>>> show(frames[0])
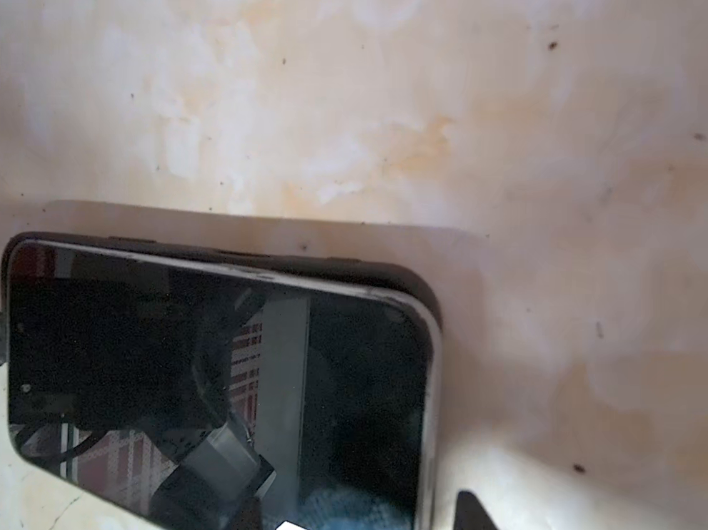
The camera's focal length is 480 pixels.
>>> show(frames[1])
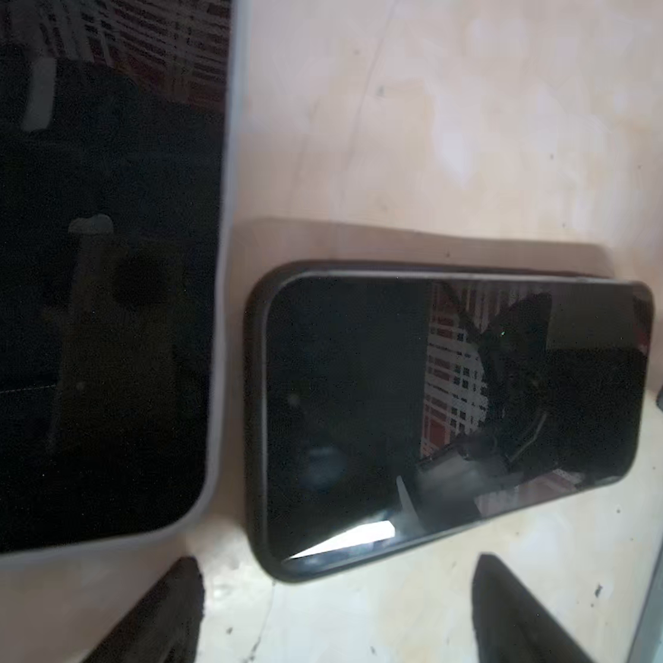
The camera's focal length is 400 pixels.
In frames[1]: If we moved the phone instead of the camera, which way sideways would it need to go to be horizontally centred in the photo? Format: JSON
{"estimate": "left"}
